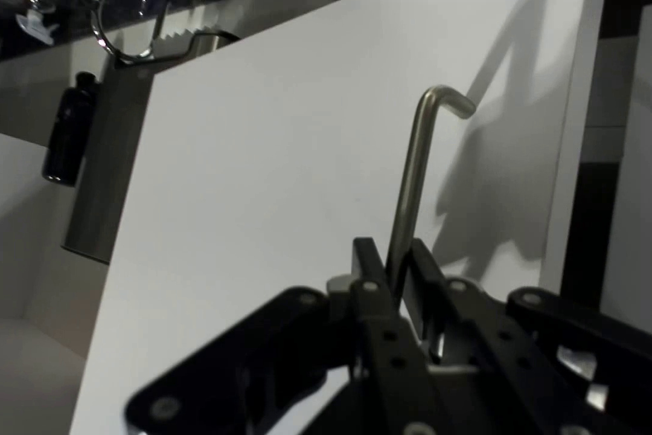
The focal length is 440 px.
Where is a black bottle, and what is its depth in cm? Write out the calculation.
Pixel: (67, 142)
Edge pixels: (57, 182), (86, 72)
Size in the image = √((86 − 57)² + (182 − 72)²) = 114 px
Actual size ≈ 31.0 cm
Distance = focal length × actual size / size in the image = 440 × 31.0 / 114 = 119.6 cm
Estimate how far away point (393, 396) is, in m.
0.08
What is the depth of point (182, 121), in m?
0.40
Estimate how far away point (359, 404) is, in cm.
8.6
